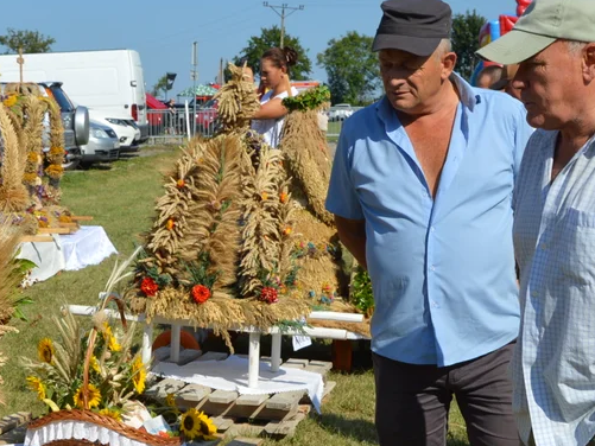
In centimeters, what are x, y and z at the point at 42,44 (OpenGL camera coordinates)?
(-1428, 1003, -5948)

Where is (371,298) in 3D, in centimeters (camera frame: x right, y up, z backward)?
(53, -55, -788)

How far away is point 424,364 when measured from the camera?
3.59 m

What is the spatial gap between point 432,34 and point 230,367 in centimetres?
400

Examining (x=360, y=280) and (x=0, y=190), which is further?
(x=0, y=190)

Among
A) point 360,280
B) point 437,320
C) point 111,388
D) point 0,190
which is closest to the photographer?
point 437,320

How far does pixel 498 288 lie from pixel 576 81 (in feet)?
3.79

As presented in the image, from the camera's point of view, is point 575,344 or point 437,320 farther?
point 437,320

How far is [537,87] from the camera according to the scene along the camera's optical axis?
8.64 ft

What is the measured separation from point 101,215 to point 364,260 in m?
13.0

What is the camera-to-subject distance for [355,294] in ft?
26.1

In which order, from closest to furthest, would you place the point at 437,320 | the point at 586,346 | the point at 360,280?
the point at 586,346 → the point at 437,320 → the point at 360,280

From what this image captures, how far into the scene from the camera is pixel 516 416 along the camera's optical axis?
2794 mm

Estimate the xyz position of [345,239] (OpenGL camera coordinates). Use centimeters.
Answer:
(17, -6, -400)

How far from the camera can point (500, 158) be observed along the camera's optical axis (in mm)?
3655

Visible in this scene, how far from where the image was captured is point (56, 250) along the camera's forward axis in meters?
11.2

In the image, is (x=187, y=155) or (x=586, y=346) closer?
(x=586, y=346)

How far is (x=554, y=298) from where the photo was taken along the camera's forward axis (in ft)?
8.62

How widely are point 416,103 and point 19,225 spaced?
1.37 meters

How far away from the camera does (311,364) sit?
766 cm

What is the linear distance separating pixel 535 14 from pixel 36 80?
27.3 m

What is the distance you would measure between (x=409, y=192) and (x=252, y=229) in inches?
110

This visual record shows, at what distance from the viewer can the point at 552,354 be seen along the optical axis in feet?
8.63
